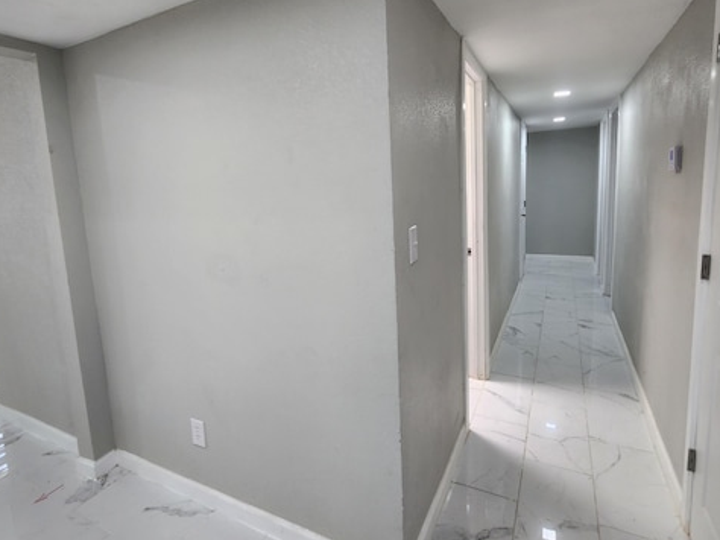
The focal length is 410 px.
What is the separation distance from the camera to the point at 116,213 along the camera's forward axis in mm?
1877

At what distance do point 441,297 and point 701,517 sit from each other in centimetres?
123

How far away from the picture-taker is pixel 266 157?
1.44 metres

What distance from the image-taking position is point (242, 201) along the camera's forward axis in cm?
154

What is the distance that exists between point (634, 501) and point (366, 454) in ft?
4.39

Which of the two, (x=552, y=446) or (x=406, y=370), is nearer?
(x=406, y=370)

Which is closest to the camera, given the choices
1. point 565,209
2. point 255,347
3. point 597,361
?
point 255,347

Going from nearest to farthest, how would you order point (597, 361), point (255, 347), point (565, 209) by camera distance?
point (255, 347), point (597, 361), point (565, 209)

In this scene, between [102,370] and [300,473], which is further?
[102,370]

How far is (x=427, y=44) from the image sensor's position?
1563mm

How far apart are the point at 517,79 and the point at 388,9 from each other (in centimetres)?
230

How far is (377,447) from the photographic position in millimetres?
1495

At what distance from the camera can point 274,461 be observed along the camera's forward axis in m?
1.74

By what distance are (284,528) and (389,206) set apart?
55.4 inches

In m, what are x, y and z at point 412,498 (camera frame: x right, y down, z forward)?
(0.19, 0.83, 1.60)

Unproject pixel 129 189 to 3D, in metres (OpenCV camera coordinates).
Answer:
(-1.05, -0.37, 1.80)

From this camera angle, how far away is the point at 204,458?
1954mm

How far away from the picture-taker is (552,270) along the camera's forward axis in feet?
20.6

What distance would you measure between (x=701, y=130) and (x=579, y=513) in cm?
167

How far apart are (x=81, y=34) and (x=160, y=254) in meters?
1.02

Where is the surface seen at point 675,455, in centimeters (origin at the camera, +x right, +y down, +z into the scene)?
(143, 83, 201)

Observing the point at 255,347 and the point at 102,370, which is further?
the point at 102,370

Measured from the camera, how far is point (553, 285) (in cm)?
547
